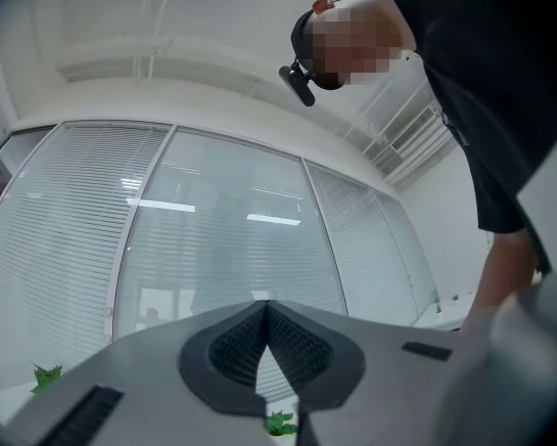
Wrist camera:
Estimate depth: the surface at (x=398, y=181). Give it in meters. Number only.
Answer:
2.472
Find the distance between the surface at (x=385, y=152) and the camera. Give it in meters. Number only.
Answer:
2.529
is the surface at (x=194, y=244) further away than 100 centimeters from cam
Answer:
No
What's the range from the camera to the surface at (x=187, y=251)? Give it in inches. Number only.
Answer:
22.8
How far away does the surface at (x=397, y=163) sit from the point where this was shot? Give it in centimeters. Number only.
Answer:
241.2
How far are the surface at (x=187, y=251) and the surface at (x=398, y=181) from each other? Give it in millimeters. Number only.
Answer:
3340
